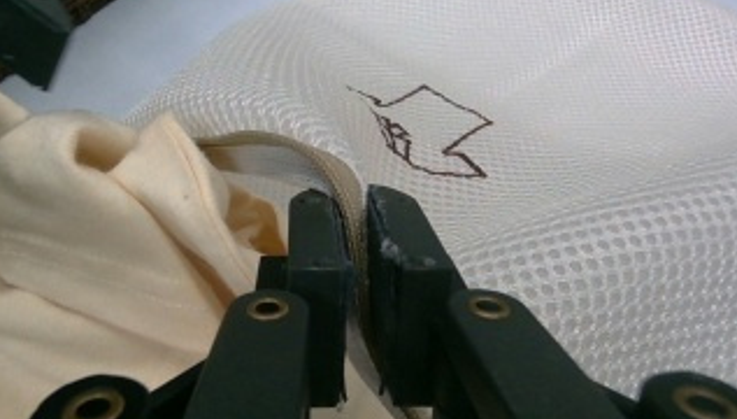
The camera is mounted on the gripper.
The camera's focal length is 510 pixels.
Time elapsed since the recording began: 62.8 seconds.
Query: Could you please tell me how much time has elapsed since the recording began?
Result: 62.8 seconds have elapsed since the recording began.
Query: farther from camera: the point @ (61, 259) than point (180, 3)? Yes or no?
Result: no
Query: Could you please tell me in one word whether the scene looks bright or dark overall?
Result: Bright
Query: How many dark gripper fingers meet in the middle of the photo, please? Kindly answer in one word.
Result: Two
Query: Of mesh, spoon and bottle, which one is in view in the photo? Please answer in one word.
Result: Mesh
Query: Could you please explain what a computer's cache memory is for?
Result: Cache memory keeps frequently used data close to the processor so it can be reached more quickly.
